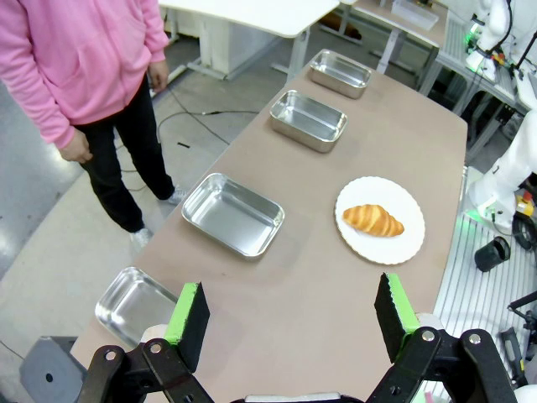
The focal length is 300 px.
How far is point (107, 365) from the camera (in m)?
0.081
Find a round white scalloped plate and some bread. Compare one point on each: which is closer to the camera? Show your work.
Round white scalloped plate: pixel (383, 192), depth ≈ 69.9 cm
Bread: pixel (370, 218), depth ≈ 62.5 cm
Comparison: 62.5 < 69.9
Closer to the camera: bread
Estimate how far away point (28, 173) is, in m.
1.647
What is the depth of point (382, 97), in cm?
90.5
